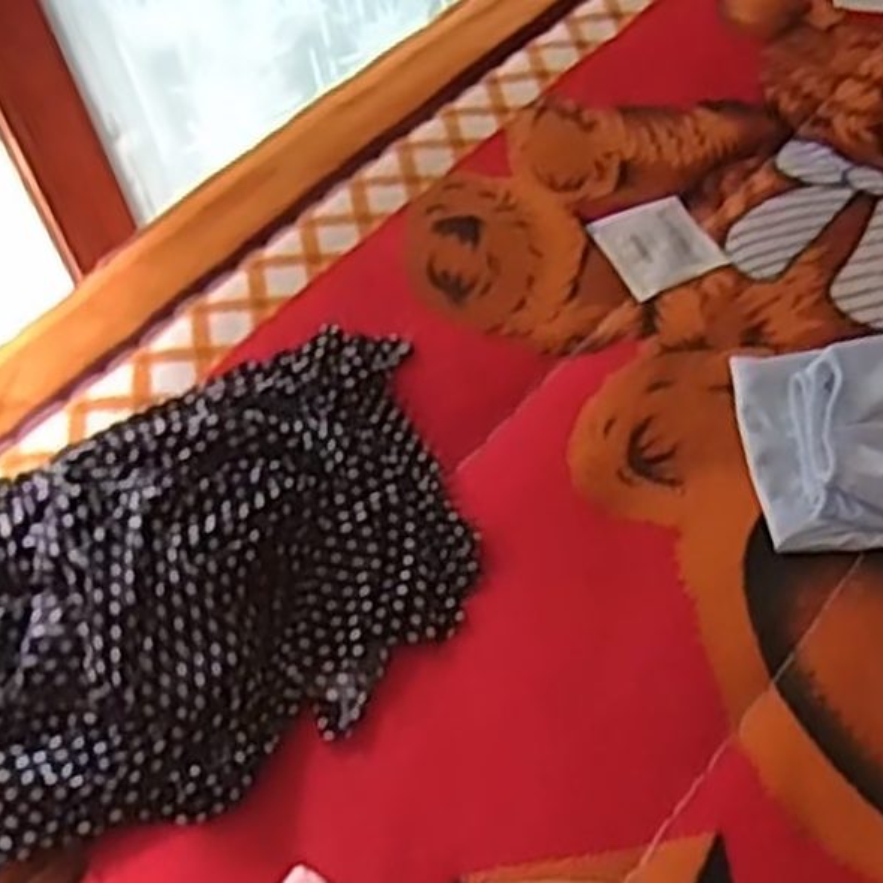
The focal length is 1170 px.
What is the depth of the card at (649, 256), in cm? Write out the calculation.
Endpoints: (586, 227), (728, 263)
Physical size ≈ 10.5 cm
Size in the image = √((728 - 586)² + (263 - 227)²) = 146 px
Distance = focal length · physical size / size in the image = 1170 · 10.5 / 146 = 84.1 cm
